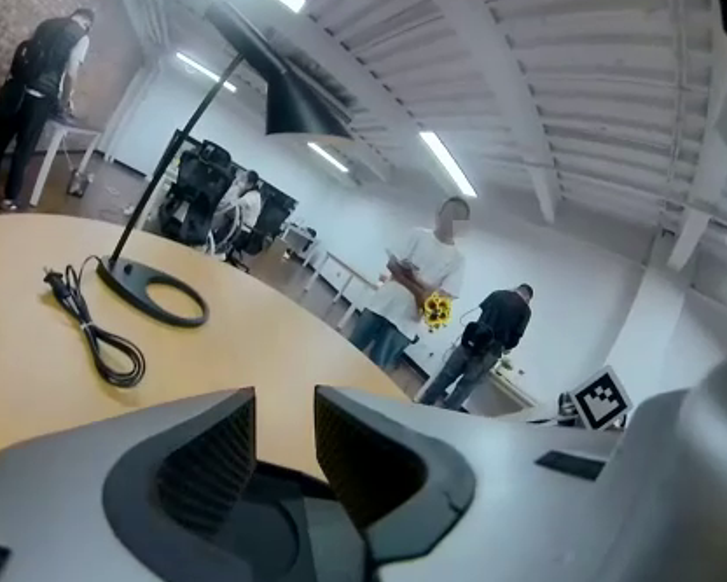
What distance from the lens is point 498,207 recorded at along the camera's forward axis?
3.566 m

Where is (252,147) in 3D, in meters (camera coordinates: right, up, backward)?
(-1.787, 2.424, -3.778)

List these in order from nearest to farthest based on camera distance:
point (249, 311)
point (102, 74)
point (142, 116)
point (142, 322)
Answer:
point (142, 322), point (249, 311), point (102, 74), point (142, 116)

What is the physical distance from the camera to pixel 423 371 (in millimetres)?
3623

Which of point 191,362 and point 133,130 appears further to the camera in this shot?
point 133,130

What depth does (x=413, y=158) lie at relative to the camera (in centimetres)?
387.5

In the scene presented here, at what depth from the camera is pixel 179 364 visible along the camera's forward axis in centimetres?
27.6

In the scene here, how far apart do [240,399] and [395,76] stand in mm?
3256

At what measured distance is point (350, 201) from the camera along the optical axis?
4915 millimetres

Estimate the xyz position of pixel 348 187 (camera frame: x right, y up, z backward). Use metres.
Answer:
(-0.226, 1.949, -4.836)

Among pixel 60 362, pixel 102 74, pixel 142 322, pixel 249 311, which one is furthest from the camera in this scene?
pixel 102 74

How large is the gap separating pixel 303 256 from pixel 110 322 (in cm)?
465.6

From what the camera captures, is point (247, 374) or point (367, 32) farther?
point (367, 32)

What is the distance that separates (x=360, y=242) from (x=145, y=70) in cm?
491.5

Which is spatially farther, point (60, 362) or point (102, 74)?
point (102, 74)

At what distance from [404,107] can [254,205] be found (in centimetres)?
219.4

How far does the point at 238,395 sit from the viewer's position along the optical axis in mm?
95

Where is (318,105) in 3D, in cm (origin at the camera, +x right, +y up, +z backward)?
(-5.1, 26.1, -31.8)

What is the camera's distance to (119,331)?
24.0 centimetres

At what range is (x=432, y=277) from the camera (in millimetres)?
1578

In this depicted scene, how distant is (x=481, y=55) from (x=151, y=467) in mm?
2275

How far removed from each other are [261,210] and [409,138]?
2.116m

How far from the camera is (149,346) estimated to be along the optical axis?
26.0 cm
